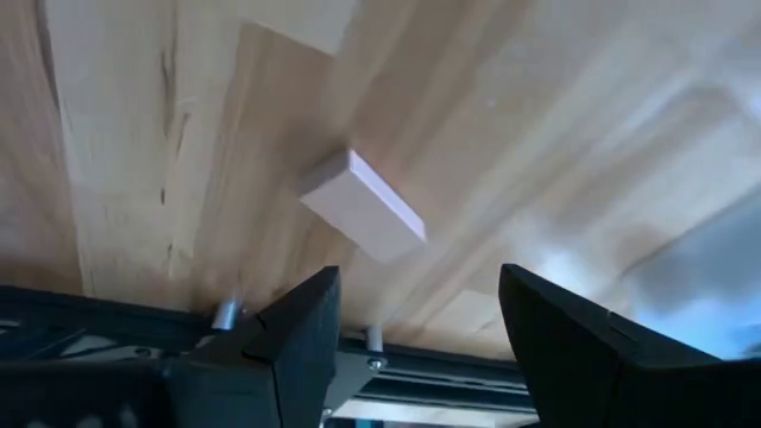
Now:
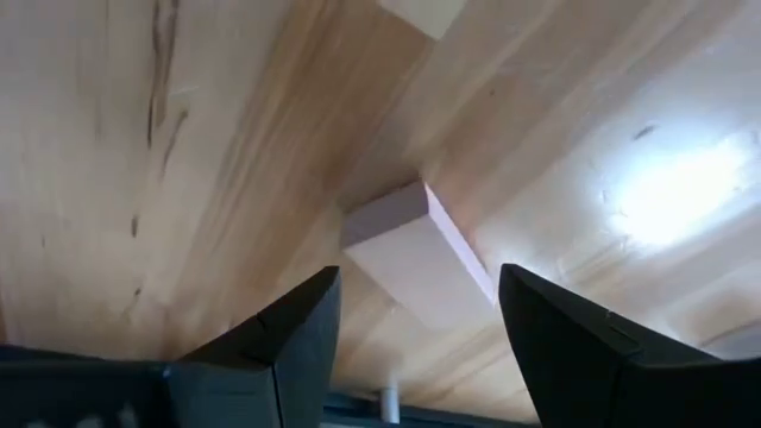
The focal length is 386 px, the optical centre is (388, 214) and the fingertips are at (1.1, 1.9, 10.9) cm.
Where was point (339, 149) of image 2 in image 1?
[287, 131]
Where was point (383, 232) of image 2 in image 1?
[320, 182]
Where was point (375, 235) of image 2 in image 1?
[317, 187]
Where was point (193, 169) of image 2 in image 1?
[196, 152]
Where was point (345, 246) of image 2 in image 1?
[298, 196]
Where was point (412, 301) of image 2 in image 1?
[363, 240]
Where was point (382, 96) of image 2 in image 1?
[306, 97]
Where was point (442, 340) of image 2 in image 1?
[404, 277]
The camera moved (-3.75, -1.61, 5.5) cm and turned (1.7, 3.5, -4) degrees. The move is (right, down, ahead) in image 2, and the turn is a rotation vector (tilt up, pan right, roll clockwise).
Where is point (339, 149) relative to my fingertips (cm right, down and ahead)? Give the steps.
Match in image 1: (287, 131)
Lens distortion: small
With the camera's turn undone = (287, 131) rotated by (-1.7, -3.5, 4) degrees = (268, 134)
Shift in x = 268 - 339 = -71 px
Pixels from centre = 268 - 388 = -120 px
Depth = (focal length · move right - pixels from centre · move ahead) / shift = (386 · (-3.75) - (-120) · 5.5) / (-71) = (-1447.5 - (-660)) / (-71) = -787.5 / (-71) = 11.1 cm
Right of the camera = (x - centre x) · depth / focal length = (339 - 388) · 11.1 / 386 = -1.4 cm
Down from the camera = (y - centre y) · depth / focal length = (149 - 214) · 11.1 / 386 = -1.9 cm
From the fingertips = (right, down, depth) - fingertips = (-1.4, -1.9, 11.1) - (1.1, 1.9, 10.9) = (-2.5, -3.8, 0.2) cm
Is that point where the fingertips would close? no
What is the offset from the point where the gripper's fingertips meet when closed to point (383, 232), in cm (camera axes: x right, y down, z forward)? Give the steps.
Match in image 1: (320, 182)
Lens distortion: small
With the camera's turn undone = (320, 182) rotated by (-1.7, -3.5, 4) degrees = (298, 188)
Shift in x = 298 - 383 = -85 px
Pixels from centre = 298 - 388 = -90 px
Depth = (focal length · move right - pixels from centre · move ahead) / shift = (386 · (-3.75) - (-90) · 5.5) / (-85) = (-1447.5 - (-495)) / (-85) = -952.5 / (-85) = 11.2 cm
Right of the camera = (x - centre x) · depth / focal length = (383 - 388) · 11.2 / 386 = -0.1 cm
Down from the camera = (y - centre y) · depth / focal length = (232 - 214) · 11.2 / 386 = 0.5 cm
From the fingertips = (right, down, depth) - fingertips = (-0.1, 0.5, 11.2) - (1.1, 1.9, 10.9) = (-1.2, -1.4, 0.3) cm
Is that point where the fingertips would close? maybe
